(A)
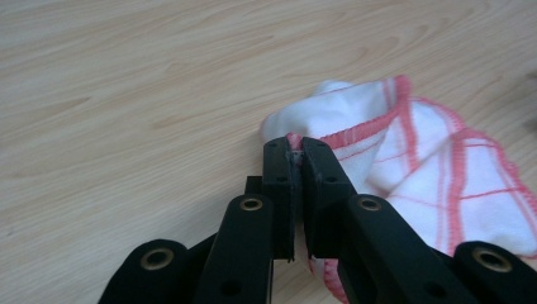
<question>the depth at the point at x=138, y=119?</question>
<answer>About 21.0cm.</answer>
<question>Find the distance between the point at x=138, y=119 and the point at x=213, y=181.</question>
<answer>About 8.1cm.</answer>
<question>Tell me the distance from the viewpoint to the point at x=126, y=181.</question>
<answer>About 18.0cm.</answer>
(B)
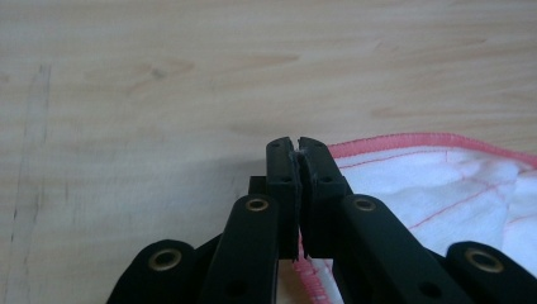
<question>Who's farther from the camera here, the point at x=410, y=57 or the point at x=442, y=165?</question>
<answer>The point at x=410, y=57.</answer>
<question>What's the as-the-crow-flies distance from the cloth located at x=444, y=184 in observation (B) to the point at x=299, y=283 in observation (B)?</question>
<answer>About 11.2cm.</answer>
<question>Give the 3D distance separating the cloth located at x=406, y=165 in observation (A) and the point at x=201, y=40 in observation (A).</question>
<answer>About 21.4cm.</answer>
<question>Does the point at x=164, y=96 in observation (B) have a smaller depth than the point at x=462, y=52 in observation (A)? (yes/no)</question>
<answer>Yes.</answer>
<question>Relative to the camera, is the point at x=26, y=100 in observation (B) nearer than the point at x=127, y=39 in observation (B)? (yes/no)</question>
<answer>Yes.</answer>
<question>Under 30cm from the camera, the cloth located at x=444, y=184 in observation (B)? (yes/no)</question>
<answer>Yes.</answer>
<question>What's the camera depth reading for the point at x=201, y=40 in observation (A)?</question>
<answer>About 26.8cm.</answer>
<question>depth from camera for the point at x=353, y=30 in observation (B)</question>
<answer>About 21.5cm.</answer>
